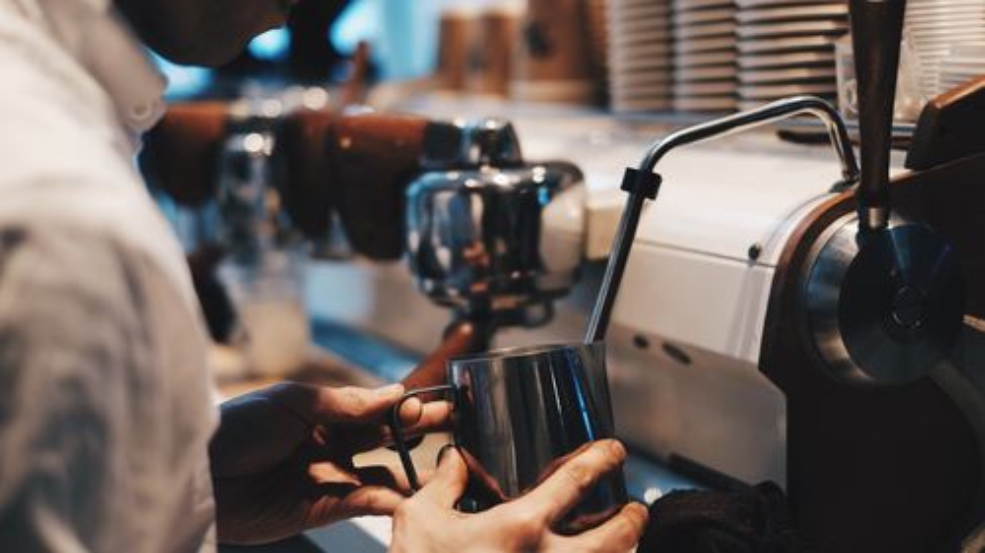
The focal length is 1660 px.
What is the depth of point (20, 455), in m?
0.808
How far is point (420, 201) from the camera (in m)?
1.265
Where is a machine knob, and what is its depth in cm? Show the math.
Location: (883, 302)
Edges: (853, 217), (893, 382)
Apparent size = sqrt((893 - 853)^2 + (382 - 217)^2) = 170 px
Physical size ≈ 10.5 cm
Distance from the camera = focal length * physical size / apparent size = 1660 * 10.5 / 170 = 102.5 cm
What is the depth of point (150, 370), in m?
0.834
